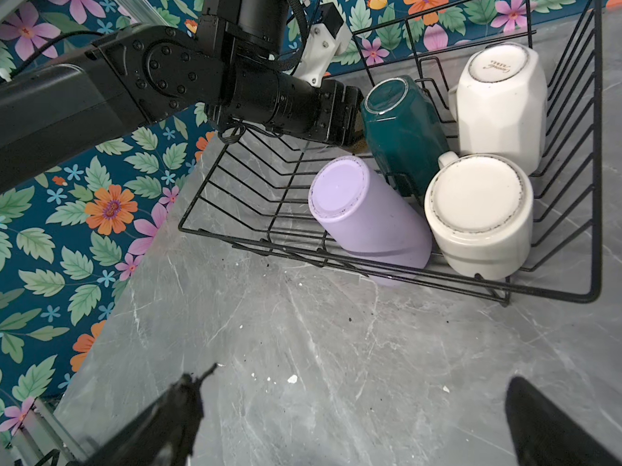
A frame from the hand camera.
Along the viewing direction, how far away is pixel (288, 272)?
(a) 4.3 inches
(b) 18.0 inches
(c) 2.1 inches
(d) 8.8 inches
(b) 18.0 inches
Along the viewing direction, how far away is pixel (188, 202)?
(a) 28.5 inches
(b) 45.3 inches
(a) 28.5 inches
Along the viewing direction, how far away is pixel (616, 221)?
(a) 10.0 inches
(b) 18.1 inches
(a) 10.0 inches
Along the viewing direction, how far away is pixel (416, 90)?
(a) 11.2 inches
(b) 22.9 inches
(a) 11.2 inches
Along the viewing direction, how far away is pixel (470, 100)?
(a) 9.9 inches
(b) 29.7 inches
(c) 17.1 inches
(a) 9.9 inches
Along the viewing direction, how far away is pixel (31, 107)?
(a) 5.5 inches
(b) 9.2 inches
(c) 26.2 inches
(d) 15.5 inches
(b) 9.2 inches
